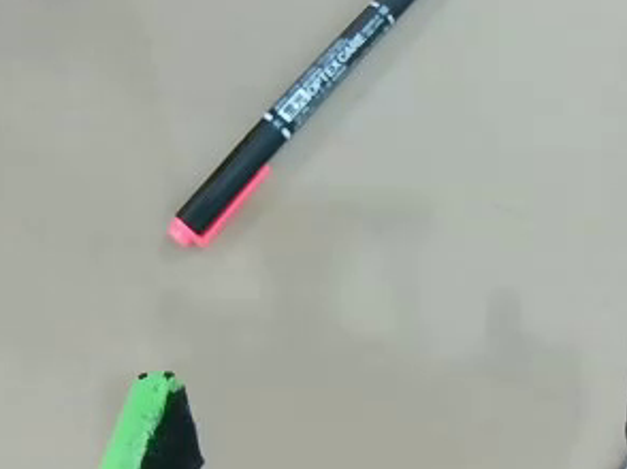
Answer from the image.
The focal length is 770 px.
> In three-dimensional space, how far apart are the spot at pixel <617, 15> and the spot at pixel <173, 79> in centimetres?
15.7 centimetres
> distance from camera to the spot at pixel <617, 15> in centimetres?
25.4 centimetres
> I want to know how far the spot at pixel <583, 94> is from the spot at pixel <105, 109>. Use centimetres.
16.2 centimetres
